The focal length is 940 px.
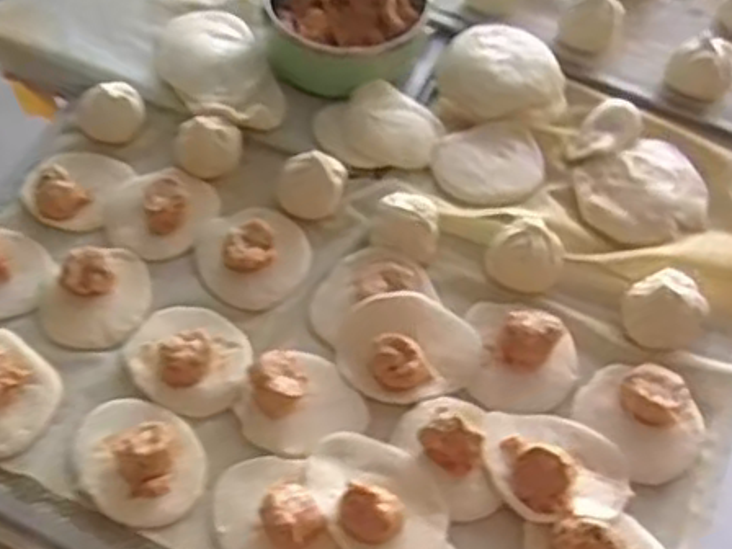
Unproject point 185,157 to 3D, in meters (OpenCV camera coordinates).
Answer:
(-0.155, -0.100, 0.797)

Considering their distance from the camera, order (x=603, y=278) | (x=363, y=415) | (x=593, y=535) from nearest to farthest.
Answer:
(x=593, y=535), (x=363, y=415), (x=603, y=278)

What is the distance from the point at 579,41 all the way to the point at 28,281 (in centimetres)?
55.5

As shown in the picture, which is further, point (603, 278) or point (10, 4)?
point (10, 4)

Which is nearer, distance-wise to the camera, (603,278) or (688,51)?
(603,278)

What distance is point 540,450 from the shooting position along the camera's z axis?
2.135ft

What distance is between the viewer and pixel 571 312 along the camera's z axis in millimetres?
760

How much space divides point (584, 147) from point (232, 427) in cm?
38.7

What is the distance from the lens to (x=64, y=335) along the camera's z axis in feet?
2.270

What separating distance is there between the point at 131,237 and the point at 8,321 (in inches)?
4.83

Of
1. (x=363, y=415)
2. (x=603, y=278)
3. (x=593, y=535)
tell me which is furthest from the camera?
(x=603, y=278)

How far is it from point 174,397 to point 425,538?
8.09 inches

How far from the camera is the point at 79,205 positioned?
0.761 meters

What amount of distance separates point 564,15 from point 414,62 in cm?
14.7

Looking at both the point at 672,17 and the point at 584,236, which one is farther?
the point at 672,17

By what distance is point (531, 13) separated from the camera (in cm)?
97.1

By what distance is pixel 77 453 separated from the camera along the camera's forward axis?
0.636 m

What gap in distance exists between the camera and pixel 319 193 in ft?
2.550

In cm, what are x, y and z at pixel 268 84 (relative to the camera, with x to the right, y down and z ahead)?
(-9.0, -17.0, 85.6)

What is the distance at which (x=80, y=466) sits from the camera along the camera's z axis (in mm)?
630

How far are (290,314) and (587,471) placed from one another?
242 millimetres

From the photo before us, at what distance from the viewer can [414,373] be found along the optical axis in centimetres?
69.0

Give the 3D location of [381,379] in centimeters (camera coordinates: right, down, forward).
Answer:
(0.9, 7.8, 69.7)
